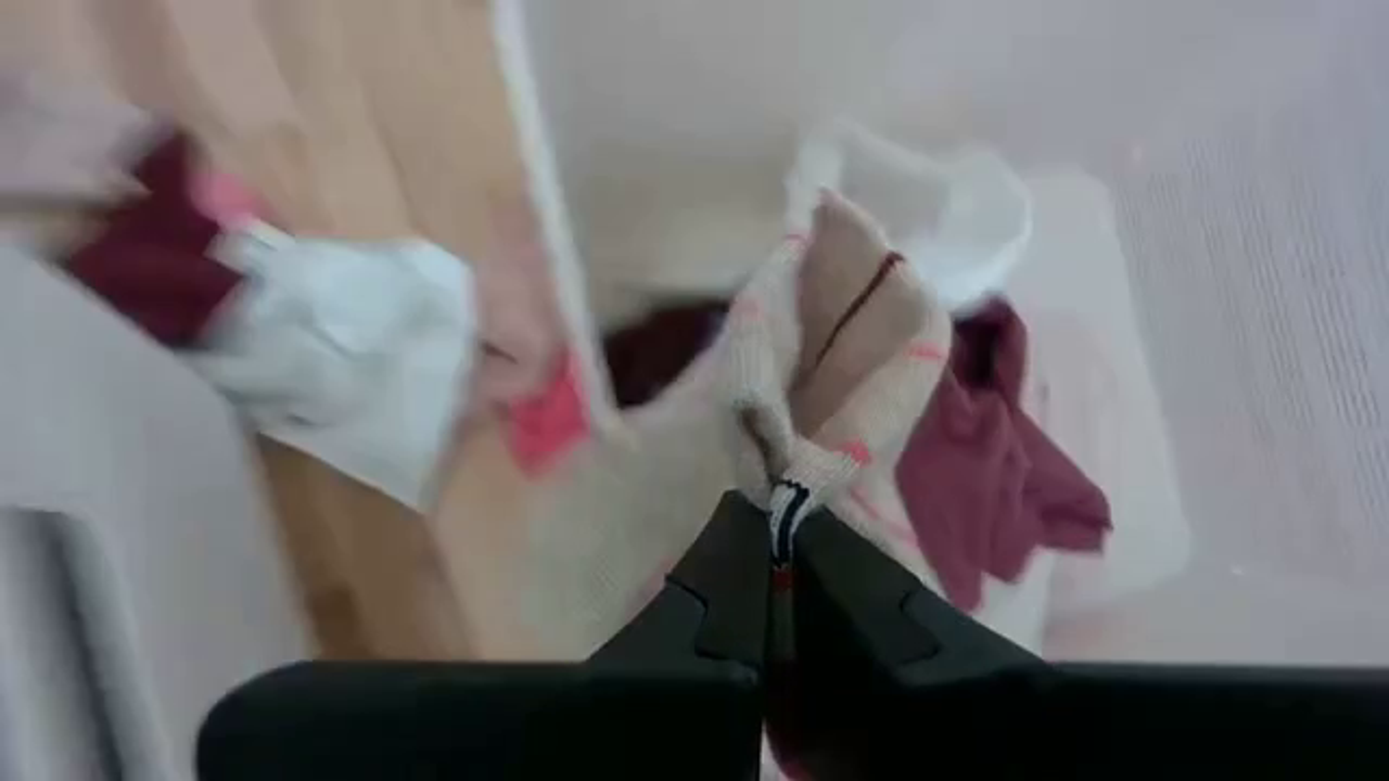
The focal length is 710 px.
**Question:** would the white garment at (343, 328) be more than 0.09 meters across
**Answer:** yes

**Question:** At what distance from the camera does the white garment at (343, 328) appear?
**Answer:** 0.36 meters

